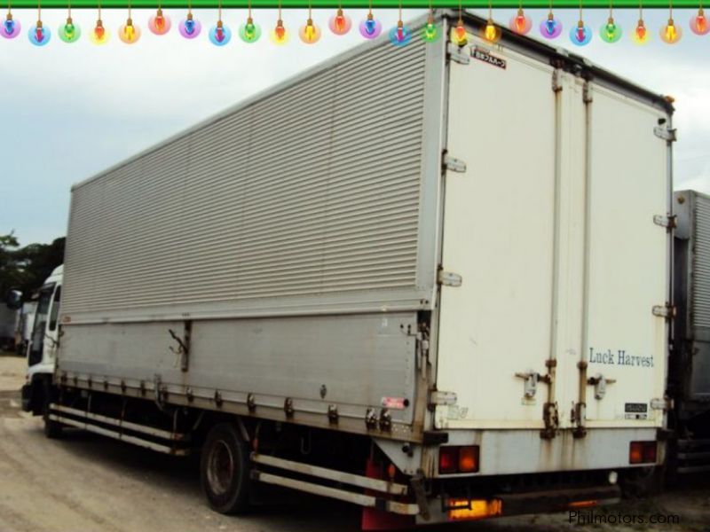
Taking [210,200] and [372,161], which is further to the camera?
[210,200]

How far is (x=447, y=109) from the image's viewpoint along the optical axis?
570cm

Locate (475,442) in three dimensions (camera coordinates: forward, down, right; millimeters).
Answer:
(5574, 1232, 841)

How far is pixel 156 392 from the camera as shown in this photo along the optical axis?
8.94m

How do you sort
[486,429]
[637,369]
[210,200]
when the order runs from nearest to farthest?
[486,429], [637,369], [210,200]

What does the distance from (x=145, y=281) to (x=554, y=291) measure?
5350mm

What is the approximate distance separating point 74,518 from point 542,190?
502cm

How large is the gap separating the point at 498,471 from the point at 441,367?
3.02ft

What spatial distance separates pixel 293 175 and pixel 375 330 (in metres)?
1.93

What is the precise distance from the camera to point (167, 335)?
8.88 metres

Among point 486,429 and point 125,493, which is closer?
point 486,429

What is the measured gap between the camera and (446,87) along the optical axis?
18.7ft

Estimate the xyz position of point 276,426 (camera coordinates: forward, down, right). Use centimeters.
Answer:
(704, 142, -69)

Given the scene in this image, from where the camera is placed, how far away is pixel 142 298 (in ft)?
31.7

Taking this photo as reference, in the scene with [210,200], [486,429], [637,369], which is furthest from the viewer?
[210,200]

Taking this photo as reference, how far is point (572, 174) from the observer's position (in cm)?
645

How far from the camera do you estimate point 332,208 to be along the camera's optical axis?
21.5ft

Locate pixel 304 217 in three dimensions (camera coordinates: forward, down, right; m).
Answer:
(6.86, -0.42, -0.43)

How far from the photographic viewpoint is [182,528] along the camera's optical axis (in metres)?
7.00

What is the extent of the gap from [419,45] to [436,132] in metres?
0.76

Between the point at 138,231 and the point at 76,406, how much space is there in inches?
141

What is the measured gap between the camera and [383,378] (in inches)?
225

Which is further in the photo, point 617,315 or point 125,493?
point 125,493
